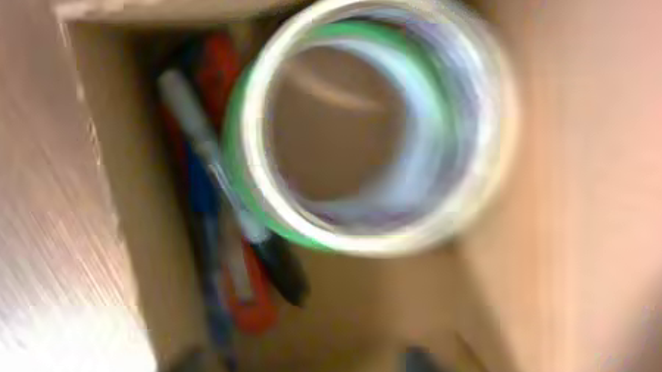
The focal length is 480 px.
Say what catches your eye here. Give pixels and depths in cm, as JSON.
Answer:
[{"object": "black pen", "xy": [281, 269], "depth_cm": 25.0}]

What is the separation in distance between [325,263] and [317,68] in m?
0.103

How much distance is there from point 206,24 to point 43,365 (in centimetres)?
20.1

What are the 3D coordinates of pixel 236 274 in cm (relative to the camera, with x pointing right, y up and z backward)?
(-5.0, -4.6, -24.9)

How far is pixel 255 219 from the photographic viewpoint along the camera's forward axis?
9.34 inches

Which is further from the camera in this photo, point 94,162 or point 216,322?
point 216,322

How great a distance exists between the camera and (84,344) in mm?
249

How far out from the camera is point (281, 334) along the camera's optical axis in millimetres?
265

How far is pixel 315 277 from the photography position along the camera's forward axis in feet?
0.852

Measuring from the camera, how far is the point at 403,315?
0.275 meters

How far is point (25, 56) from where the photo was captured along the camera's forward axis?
0.211 metres

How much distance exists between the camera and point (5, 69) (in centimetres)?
21.1

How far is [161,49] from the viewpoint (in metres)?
0.217

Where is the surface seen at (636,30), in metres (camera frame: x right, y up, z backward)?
(0.158, 0.081, -0.254)

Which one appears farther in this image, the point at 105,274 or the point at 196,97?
the point at 105,274

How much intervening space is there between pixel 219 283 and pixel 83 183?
0.278 ft

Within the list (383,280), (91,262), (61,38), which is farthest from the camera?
(383,280)
